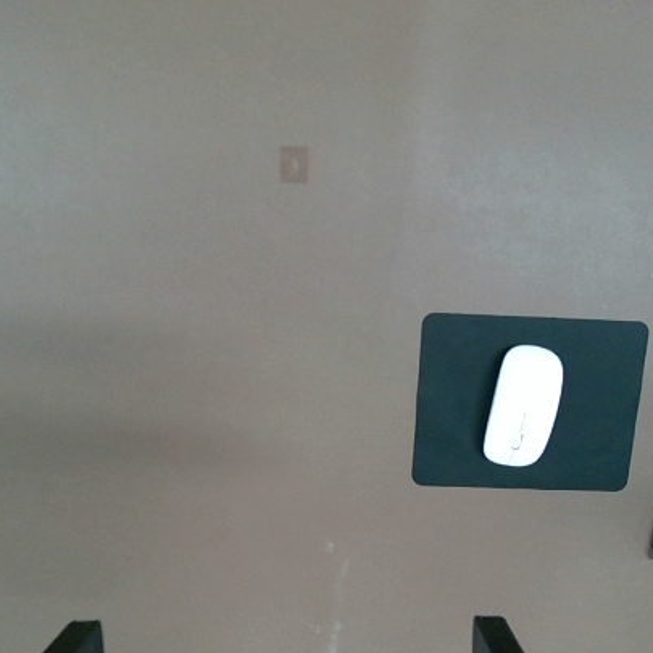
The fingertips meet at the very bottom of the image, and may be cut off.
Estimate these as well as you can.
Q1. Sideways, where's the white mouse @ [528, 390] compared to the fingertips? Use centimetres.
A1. right by 18.5cm

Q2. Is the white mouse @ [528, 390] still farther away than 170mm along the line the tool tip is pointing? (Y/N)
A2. Y

